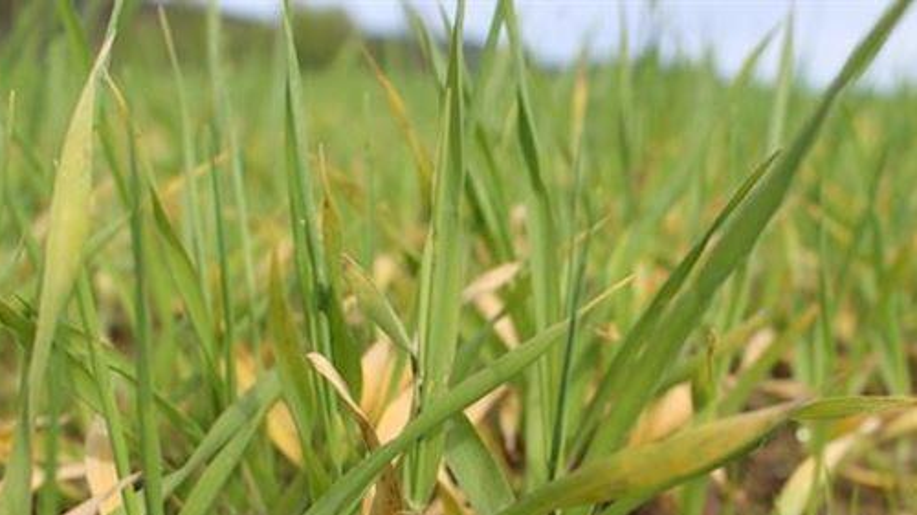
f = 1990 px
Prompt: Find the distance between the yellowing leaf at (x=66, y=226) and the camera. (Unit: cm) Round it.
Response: Approximately 34 centimetres.

